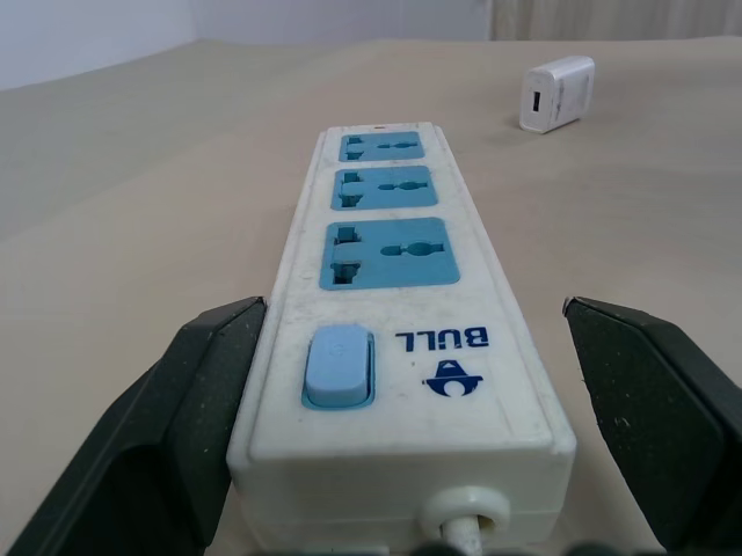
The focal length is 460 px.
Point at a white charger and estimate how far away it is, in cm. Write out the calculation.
Location: (558, 93)
Endpoints: (552, 130), (561, 59)
Span in pixels = sqrt((561 - 552)^2 + (130 - 59)^2) = 72 px
Real span: about 4.3 cm
Depth = focal length * real span / span in pixels = 460 * 4.3 / 72 = 27.5 cm
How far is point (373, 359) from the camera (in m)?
0.08
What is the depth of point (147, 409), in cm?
6.2
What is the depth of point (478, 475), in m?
0.07
